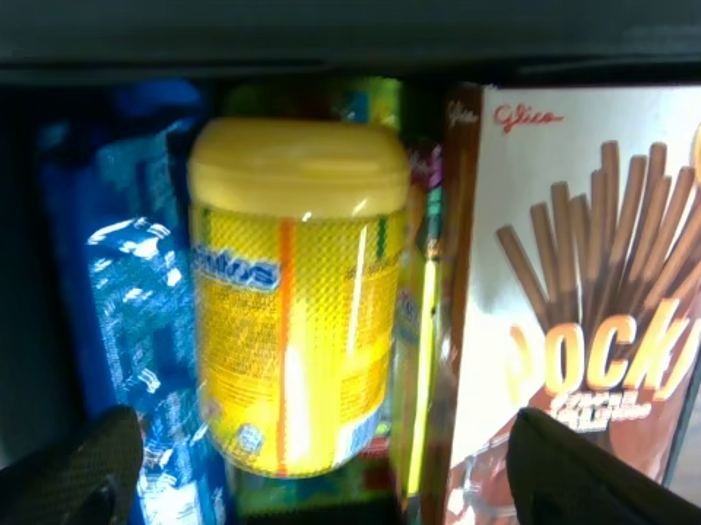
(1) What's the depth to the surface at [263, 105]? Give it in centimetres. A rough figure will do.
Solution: 12 cm
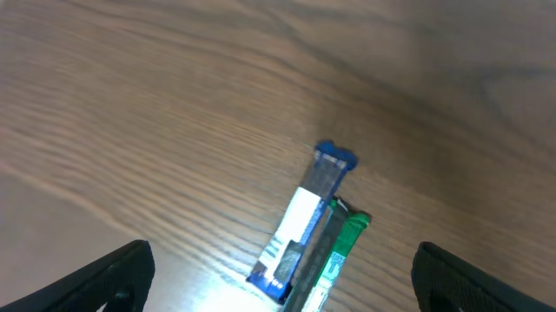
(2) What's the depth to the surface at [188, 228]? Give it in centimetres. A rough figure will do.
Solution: 27 cm
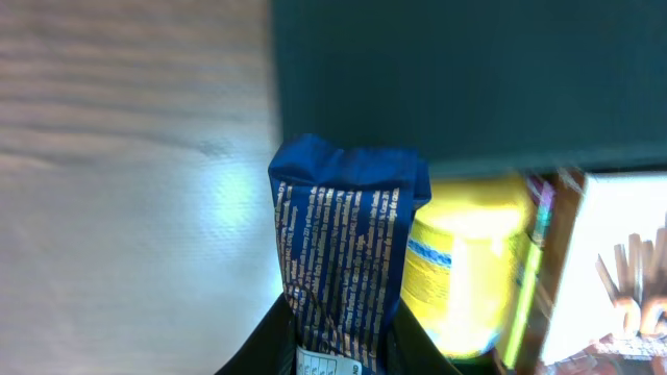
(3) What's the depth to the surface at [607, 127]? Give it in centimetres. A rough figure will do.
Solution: 12 cm
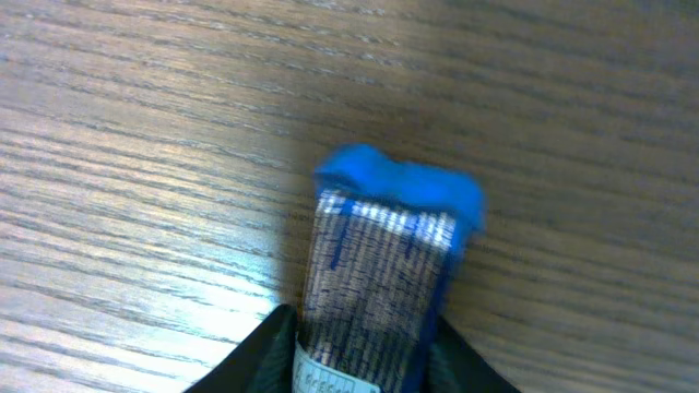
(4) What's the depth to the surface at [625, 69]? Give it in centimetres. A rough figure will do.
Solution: 8 cm
